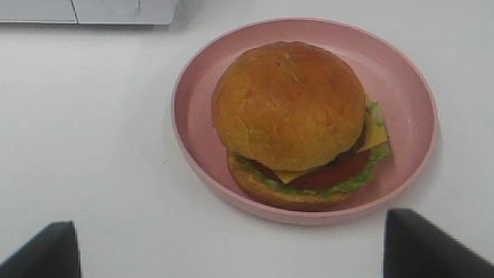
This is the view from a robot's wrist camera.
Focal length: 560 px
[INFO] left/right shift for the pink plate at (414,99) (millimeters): right by 161
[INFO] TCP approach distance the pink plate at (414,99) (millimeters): 322
